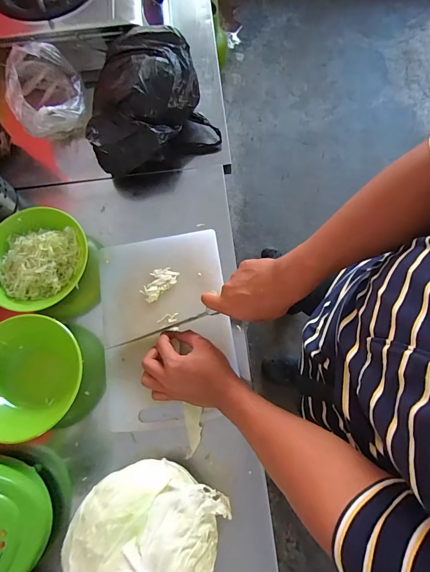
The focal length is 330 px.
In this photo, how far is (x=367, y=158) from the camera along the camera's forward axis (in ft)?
4.714

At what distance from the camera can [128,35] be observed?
577mm

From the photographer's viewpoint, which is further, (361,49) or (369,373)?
(361,49)

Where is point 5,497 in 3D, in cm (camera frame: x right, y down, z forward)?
(-27.1, 27.3, 45.6)

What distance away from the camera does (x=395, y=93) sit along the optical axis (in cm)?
151.0

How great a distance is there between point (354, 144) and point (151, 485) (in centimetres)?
152.6

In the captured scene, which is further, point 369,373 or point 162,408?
point 162,408

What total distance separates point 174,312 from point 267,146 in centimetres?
119.7

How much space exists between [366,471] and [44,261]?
521mm

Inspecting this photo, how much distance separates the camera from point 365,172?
143.2 cm

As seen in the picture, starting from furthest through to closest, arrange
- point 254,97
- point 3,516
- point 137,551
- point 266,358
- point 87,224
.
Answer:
1. point 254,97
2. point 266,358
3. point 87,224
4. point 3,516
5. point 137,551

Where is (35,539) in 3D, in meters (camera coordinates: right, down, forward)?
(-0.234, 0.333, 0.463)

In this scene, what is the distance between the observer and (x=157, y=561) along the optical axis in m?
0.375

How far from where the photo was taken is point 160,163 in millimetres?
628

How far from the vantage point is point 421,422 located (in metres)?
0.224

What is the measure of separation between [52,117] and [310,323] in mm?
577

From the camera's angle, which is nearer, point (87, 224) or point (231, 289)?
point (231, 289)

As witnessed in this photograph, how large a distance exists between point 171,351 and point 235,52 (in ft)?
5.536

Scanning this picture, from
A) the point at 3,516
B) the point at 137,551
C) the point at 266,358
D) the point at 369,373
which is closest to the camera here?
the point at 369,373

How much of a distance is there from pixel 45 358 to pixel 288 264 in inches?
17.38

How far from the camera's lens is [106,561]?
38.2 centimetres

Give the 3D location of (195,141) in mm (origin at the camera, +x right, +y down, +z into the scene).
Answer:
(-38, -280, 630)

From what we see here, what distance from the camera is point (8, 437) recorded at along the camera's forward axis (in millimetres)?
476
